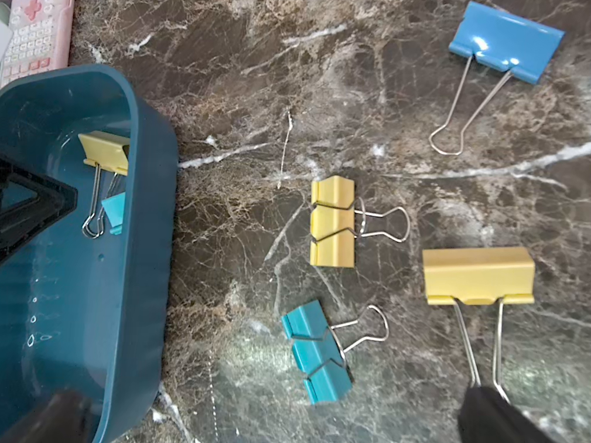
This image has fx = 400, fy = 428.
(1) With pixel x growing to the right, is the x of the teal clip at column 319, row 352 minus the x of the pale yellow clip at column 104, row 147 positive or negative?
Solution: Positive.
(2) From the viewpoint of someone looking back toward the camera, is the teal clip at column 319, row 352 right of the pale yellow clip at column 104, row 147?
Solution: No.
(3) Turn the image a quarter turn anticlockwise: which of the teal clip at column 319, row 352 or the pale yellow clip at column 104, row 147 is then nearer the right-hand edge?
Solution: The teal clip.
